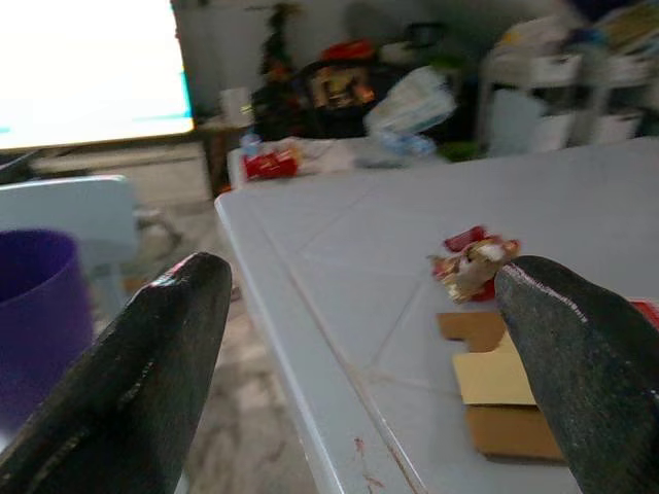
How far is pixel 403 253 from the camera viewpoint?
36.4 centimetres

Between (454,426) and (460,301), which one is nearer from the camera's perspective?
(454,426)

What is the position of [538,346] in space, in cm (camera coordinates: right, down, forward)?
(4.2, 2.1, 8.4)

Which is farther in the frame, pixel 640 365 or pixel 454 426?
pixel 454 426

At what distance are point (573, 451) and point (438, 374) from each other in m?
0.170

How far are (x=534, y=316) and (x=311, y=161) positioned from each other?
1.388m

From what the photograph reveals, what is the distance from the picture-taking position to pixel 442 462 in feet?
0.627

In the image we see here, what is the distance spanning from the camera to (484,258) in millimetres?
275

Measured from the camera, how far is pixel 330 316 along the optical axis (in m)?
0.289

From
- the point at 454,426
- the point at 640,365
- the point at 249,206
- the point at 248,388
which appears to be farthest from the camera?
the point at 248,388

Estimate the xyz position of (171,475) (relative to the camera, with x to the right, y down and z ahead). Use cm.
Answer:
(-2.8, 4.1, 7.3)

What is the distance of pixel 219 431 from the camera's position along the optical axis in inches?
40.86

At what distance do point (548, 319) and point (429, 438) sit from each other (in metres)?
0.147

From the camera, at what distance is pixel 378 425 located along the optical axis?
0.211m

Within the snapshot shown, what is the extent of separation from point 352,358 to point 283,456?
2.763 ft

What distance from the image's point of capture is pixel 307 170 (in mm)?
1367

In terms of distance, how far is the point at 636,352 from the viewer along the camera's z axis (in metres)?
0.062
